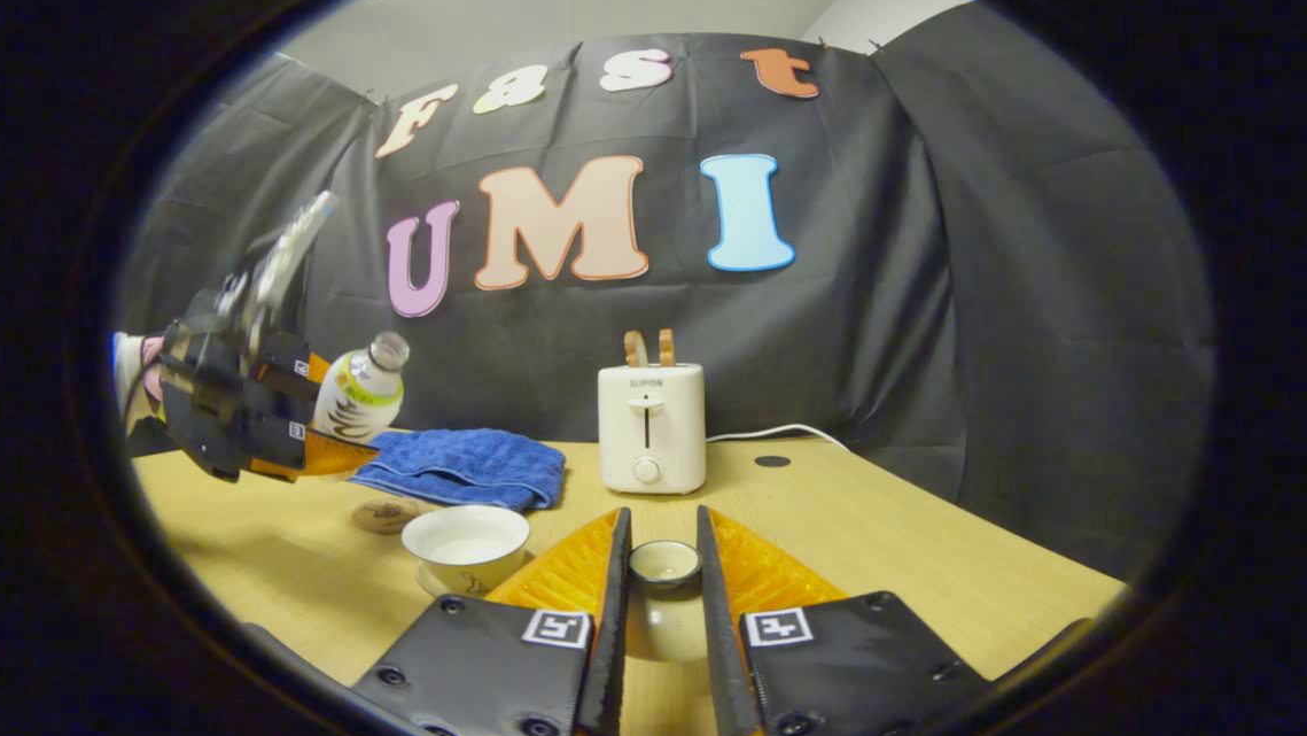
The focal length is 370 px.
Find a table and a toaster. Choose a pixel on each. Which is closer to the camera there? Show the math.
Table: at (850, 516), depth ≈ 33.6 cm
Toaster: at (652, 426), depth ≈ 45.0 cm
Depths: 33.6 < 45.0
Closer: table
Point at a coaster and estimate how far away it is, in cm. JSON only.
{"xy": [381, 514], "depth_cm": 27.4}
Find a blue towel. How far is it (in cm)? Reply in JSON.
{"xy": [466, 465], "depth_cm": 41.3}
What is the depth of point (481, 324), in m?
0.802
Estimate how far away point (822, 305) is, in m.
0.730
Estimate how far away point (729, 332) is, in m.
0.771
